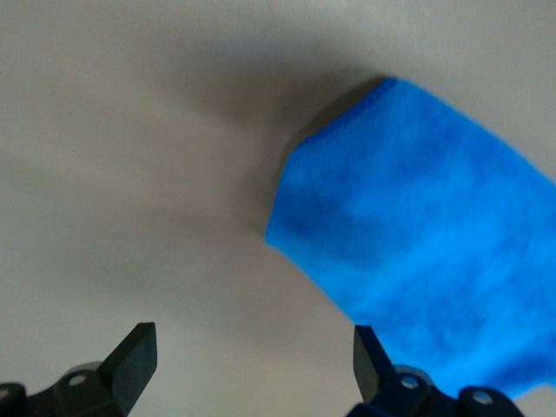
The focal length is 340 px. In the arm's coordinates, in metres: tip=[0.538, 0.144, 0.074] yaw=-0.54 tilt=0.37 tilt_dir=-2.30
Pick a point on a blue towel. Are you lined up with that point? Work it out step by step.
Blue towel: at (415, 219)
Going straight down, the gripper lands at: (270, 246)
Offset right in the picture ≈ 0.089 m
Offset up in the picture ≈ 0.029 m
Picture right, in the arm's axes = (cos(yaw), sin(yaw)) = (cos(-0.54), sin(-0.54)) = (0.858, -0.514)
Picture up, in the arm's axes = (-sin(yaw), cos(yaw)) = (0.514, 0.858)
Move = offset right × picture right + offset up × picture up = 0.089 × (0.858, -0.514) + 0.029 × (0.514, 0.858) = (0.091, -0.021) m
Goal = tip + move = (0.538, 0.144) + (0.091, -0.021) = (0.629, 0.123) m
Length of the move = √(0.091² + (-0.021)²) = 0.093 m
Lined up (within 0.02 m)? 0.093 ≥ 0.02, so no
